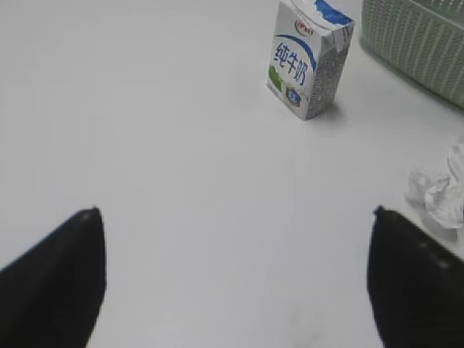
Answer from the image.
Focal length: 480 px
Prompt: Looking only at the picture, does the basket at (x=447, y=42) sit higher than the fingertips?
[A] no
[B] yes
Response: [B]

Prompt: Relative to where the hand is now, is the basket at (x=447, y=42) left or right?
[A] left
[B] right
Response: [B]

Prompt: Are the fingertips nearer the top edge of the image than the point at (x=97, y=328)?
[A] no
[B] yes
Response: [B]

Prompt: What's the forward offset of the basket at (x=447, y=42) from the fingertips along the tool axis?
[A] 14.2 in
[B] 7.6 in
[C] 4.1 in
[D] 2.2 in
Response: [A]

